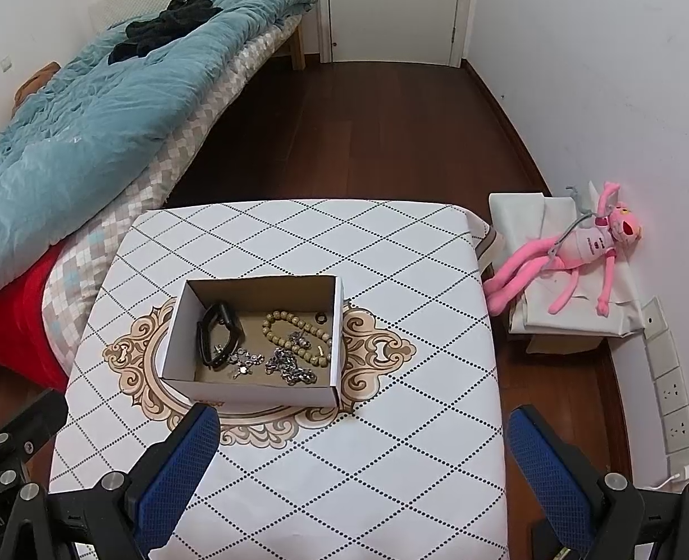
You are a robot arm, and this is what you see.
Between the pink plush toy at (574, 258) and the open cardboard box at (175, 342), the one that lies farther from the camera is the pink plush toy.
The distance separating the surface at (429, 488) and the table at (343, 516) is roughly 9 centimeters.
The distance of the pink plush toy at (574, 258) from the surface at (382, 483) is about 71 centimeters.
